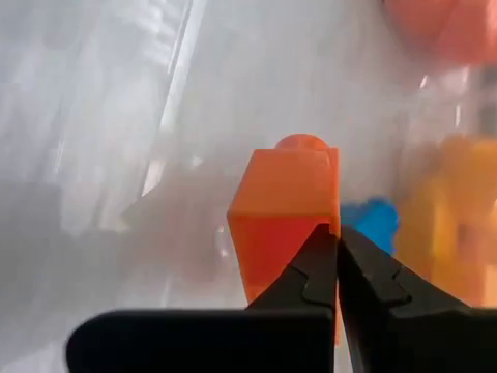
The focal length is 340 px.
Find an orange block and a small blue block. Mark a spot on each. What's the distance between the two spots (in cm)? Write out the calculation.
Orange block: at (285, 201), depth ≈ 9.7 cm
Small blue block: at (373, 218), depth ≈ 18.4 cm
Offset in the image plane ≈ 4.7 cm
Depth offset = 18.4 − 9.7 = 8.7 cm
Total distance = √(offset in the image plane² + depth offset²) = √(4.7² + 8.7²) = 9.9 cm
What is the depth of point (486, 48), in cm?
25.5
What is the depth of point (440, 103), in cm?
31.4
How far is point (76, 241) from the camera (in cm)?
12.1
